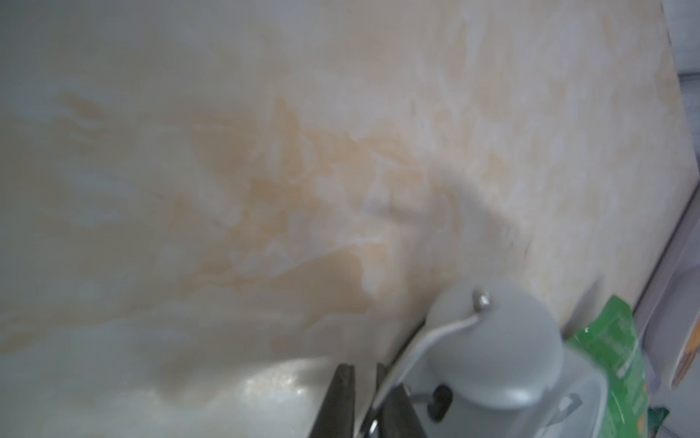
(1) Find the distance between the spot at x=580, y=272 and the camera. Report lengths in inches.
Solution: Its depth is about 8.1 in.
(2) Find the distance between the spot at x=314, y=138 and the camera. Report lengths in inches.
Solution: Its depth is about 3.1 in.
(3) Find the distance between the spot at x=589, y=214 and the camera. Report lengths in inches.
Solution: Its depth is about 7.5 in.
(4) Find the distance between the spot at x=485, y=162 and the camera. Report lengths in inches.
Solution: Its depth is about 4.7 in.
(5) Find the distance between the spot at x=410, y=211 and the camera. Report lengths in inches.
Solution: Its depth is about 4.1 in.
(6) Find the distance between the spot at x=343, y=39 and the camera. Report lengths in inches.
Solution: Its depth is about 3.0 in.
